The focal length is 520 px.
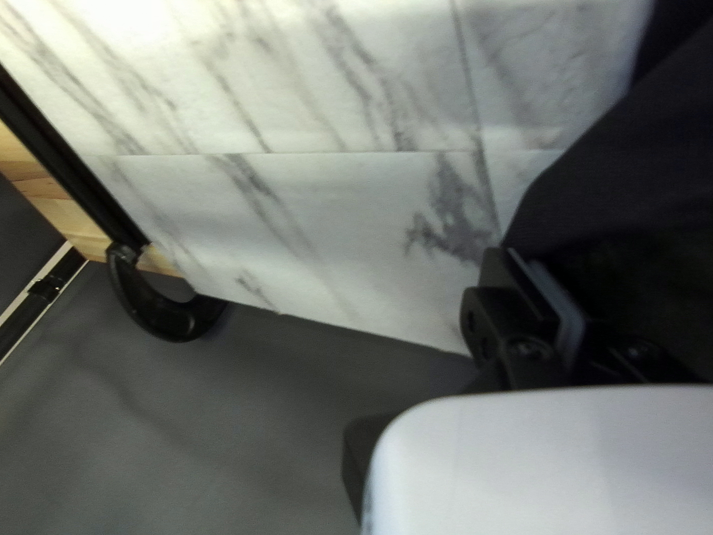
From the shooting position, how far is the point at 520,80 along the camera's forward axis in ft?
0.571

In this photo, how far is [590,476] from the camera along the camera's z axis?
70mm

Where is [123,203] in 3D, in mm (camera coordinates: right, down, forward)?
(-171, -47, 366)

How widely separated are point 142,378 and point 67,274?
0.342 metres

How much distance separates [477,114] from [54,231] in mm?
766

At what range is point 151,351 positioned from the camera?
52.4 cm

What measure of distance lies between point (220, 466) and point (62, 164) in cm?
25.1

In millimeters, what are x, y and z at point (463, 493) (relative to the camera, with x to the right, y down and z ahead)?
(14, 29, 68)

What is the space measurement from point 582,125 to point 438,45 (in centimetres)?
5.3

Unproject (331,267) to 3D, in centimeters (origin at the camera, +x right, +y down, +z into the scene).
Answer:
(-1.5, 0.0, 31.4)

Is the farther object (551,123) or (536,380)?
(551,123)

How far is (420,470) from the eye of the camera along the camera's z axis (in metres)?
0.071

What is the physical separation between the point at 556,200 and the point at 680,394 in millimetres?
79

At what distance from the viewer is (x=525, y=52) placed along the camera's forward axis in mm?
166

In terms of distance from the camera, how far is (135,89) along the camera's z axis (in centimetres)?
25.9

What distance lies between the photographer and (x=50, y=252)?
2.513 ft

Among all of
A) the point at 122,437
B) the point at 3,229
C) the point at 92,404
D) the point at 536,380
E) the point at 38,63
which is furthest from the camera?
the point at 3,229

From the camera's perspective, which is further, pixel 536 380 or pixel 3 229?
pixel 3 229

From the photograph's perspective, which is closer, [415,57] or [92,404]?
[415,57]

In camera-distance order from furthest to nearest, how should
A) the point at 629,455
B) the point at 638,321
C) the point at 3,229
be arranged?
the point at 3,229
the point at 638,321
the point at 629,455

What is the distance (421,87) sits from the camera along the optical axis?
19.1 cm

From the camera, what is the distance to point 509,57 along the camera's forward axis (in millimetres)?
170

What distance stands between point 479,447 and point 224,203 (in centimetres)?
26.1
